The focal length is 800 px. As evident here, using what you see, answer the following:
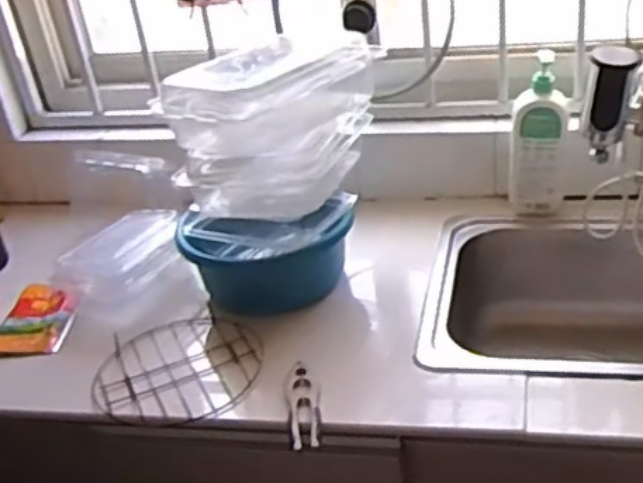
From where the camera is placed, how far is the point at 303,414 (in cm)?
100.9

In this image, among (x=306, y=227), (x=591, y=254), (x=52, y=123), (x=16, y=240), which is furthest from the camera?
(x=52, y=123)

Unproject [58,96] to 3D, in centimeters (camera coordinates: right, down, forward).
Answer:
(-54.8, -30.2, 174.9)

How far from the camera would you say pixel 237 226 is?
4.418 ft

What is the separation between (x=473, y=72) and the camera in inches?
55.78

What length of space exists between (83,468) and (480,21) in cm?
96.9

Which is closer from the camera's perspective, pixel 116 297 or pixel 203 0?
pixel 116 297

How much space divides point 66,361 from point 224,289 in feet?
0.884

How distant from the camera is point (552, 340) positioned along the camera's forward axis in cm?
137.3

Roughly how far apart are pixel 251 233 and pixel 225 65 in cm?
26.7

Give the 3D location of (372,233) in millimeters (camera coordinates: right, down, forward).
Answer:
(109, -17, 1705)

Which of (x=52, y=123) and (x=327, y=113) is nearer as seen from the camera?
(x=327, y=113)

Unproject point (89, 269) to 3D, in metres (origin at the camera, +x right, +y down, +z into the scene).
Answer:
(-0.357, 0.045, 1.276)

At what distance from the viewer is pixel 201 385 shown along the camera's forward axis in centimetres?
111.1

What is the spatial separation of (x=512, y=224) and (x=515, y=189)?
0.061 m

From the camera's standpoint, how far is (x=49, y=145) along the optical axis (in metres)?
1.765

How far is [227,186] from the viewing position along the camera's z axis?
1.237 meters

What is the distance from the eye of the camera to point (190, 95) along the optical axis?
1160 millimetres

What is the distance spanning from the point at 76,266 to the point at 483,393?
0.945 meters

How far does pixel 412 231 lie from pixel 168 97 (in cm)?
69.4

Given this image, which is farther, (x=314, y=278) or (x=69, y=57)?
(x=69, y=57)

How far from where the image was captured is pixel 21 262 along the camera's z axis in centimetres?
151.3

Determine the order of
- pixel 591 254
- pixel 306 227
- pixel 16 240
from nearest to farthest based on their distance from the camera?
pixel 306 227 < pixel 591 254 < pixel 16 240
